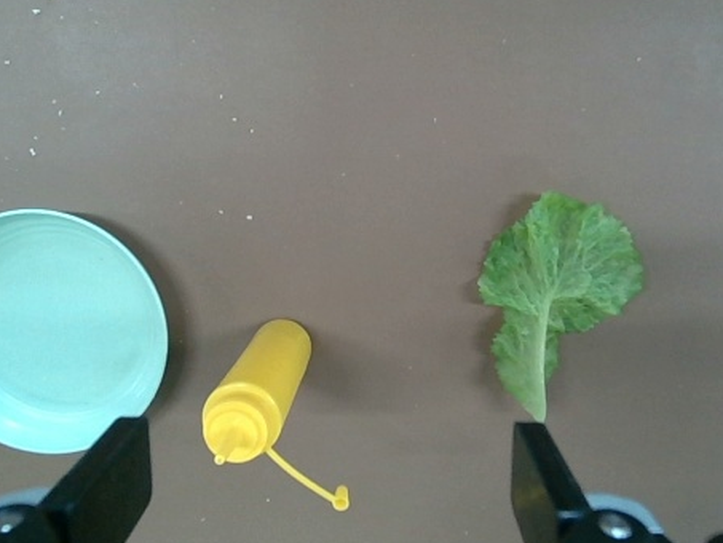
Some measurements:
To line up the gripper with the yellow squeeze bottle seen at (248,408), which way, right or left, should the yellow squeeze bottle seen at (248,408) be moved in the camera's view?
A: left B: right
=> B
From the camera's view, which side of the green lettuce leaf seen at (562,270) faces away from the yellow squeeze bottle seen at (248,408), right or left, so a sideways reach there won't hit the yellow squeeze bottle seen at (248,408)?
A: left B: right
=> B
If you slide a card upward over the picture from the bottom, which of the green lettuce leaf seen at (562,270) or the yellow squeeze bottle seen at (248,408) disappears sooner?
A: the green lettuce leaf B: the yellow squeeze bottle
=> B
Is the claim 'the green lettuce leaf seen at (562,270) is not on the left side of the photo' correct?
A: no B: yes
=> B
Would the yellow squeeze bottle seen at (248,408) have a smaller row number than the green lettuce leaf seen at (562,270) in an image array where row 0 is the top?
A: no B: yes
=> A
